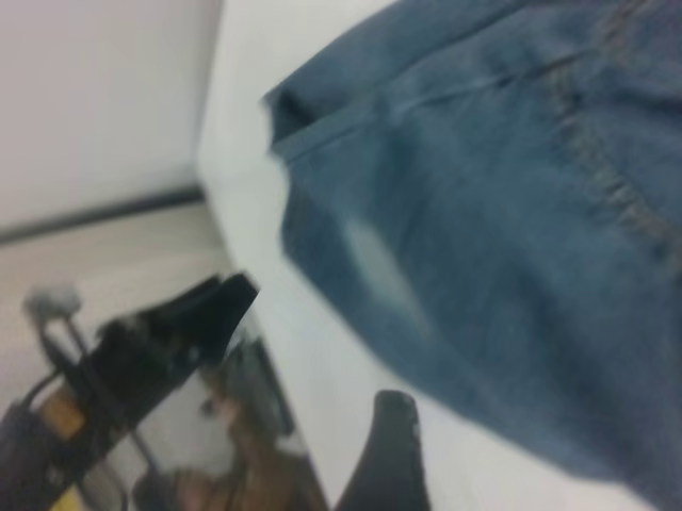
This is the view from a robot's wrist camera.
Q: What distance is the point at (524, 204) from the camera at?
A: about 26.1 cm
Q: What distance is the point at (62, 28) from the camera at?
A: about 55.7 cm
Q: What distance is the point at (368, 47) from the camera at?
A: about 34.0 cm
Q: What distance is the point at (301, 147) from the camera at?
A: about 41.4 cm
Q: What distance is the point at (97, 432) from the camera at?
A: about 39.1 cm
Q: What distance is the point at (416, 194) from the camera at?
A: about 33.1 cm
